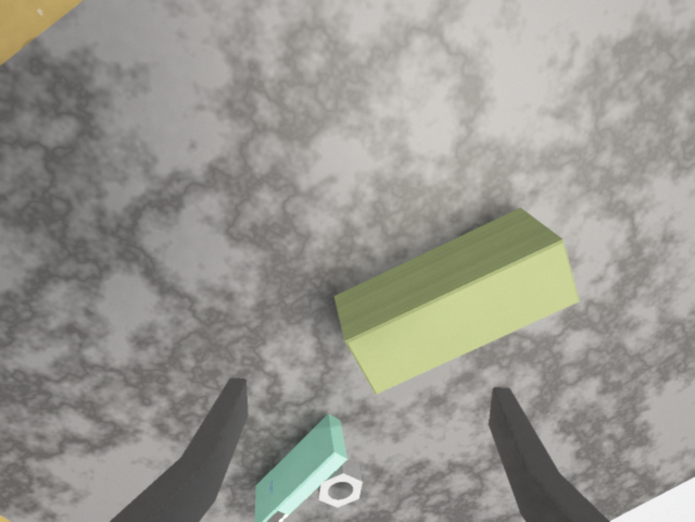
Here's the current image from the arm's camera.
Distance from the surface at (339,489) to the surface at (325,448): 1.7 in
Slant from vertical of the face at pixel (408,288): 0°
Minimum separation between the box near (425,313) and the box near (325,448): 1.5 in
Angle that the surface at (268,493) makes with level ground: 90°
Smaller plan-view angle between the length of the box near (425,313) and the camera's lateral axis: 25°
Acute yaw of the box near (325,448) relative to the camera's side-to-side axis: 49°
